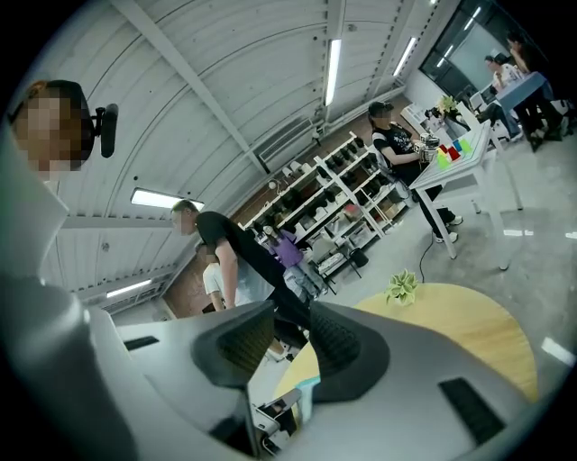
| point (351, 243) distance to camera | 231 cm |
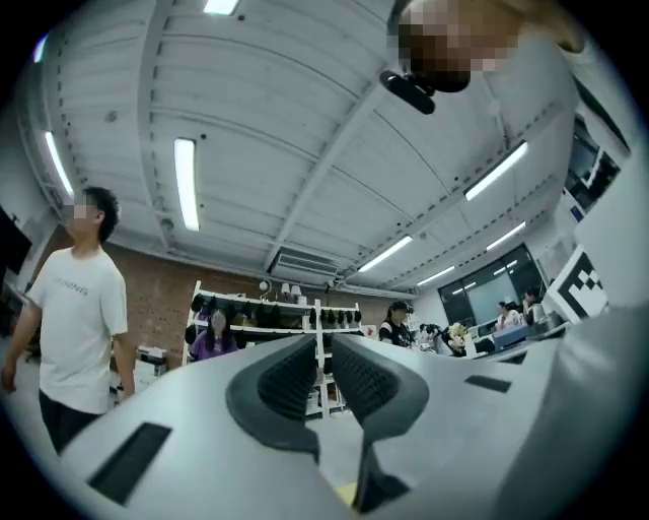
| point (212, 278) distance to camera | 255 cm |
